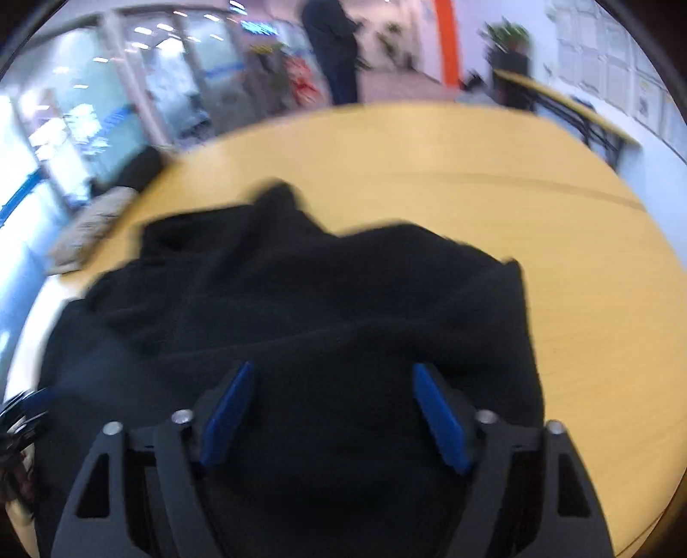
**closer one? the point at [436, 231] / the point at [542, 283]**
Should be the point at [542, 283].

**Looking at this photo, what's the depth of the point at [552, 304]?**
The camera is 182 mm from the point at [552, 304].

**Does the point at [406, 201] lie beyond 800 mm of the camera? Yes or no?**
No

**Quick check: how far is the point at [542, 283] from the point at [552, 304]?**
I get 25 mm.

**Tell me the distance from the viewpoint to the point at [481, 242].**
It's roughly 249 mm from the lens.

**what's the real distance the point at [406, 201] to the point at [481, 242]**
Best guess: 118 mm.

